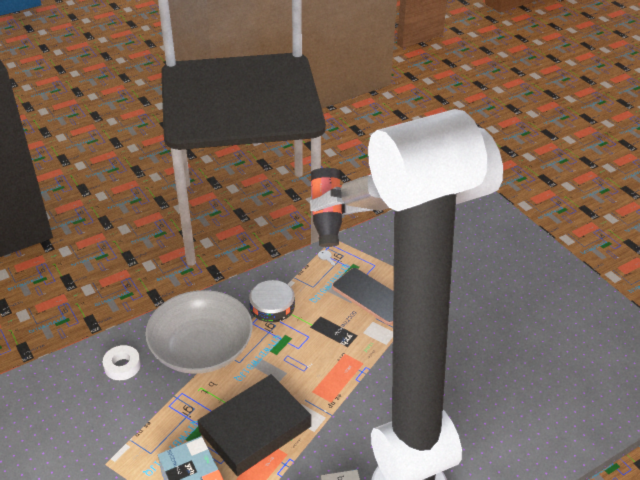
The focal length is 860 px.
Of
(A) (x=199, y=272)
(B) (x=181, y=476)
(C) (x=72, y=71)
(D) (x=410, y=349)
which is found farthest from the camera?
(C) (x=72, y=71)

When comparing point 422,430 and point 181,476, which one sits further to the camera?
point 181,476

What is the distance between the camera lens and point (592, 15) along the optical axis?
147.79 inches

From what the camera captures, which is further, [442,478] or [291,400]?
[291,400]

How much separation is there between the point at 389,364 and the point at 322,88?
1797mm

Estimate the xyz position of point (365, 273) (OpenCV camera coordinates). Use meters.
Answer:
(0.089, 0.066, 1.680)

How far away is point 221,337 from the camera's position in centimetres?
156.0

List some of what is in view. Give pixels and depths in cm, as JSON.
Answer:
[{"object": "phone", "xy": [366, 294], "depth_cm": 163.7}, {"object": "bottle", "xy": [328, 215], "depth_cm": 126.8}]

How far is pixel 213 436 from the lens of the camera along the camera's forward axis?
136.6 cm

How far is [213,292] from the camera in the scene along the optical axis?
158.1 cm

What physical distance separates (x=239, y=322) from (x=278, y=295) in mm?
91

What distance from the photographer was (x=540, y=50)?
352.8cm

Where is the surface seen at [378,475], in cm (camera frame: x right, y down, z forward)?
(9.0, 36.2, 131.6)

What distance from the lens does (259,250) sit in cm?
262.7

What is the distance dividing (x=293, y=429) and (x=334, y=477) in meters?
0.140

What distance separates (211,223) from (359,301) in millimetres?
1184

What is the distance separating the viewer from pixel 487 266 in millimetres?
1709

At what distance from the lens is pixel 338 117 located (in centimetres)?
315.9
